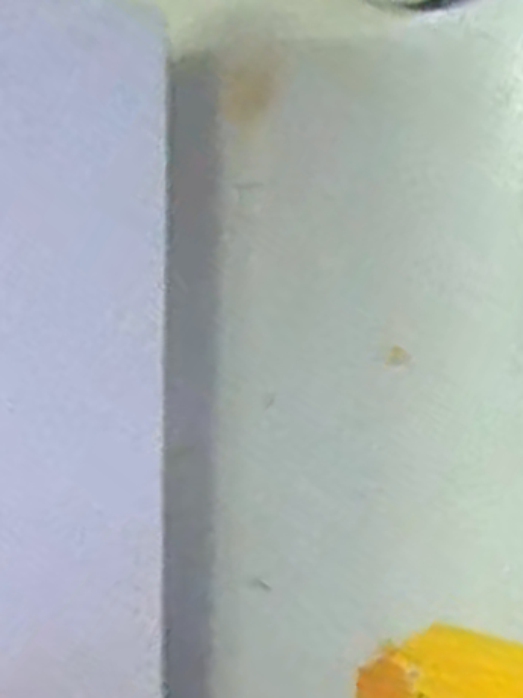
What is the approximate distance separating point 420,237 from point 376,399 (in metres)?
0.17

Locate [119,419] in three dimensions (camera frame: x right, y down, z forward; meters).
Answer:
(-0.147, 0.073, 1.228)

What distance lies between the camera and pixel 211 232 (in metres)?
1.30

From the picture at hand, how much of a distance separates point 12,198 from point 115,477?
309 mm

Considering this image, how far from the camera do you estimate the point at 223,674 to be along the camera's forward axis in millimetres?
1317

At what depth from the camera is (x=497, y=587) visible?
3.593 ft

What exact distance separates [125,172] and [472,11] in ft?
1.20

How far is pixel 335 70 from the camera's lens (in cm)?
125.5

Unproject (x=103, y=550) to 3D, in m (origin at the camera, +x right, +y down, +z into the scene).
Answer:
(-0.161, 0.205, 1.208)

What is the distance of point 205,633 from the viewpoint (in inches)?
52.39

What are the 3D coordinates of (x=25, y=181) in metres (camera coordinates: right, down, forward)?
(-0.215, -0.151, 1.092)

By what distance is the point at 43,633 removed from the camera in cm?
115.1

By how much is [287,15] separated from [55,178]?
31.1cm

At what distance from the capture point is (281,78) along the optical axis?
1273 mm

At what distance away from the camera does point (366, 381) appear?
122.0 cm

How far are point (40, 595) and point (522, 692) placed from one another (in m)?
0.46

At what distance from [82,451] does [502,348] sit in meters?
0.42

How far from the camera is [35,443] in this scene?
1.13 metres
